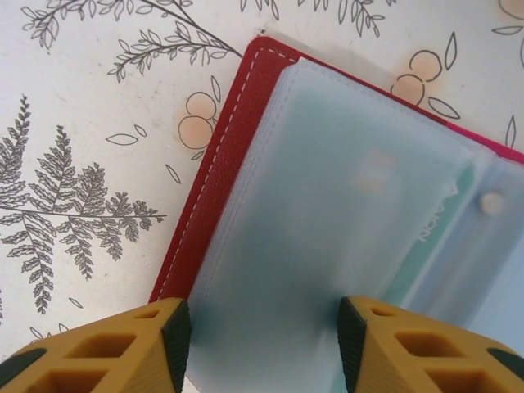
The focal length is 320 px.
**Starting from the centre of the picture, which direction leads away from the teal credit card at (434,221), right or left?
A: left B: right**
A: left

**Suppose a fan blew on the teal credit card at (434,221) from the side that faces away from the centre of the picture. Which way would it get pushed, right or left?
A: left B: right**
A: left

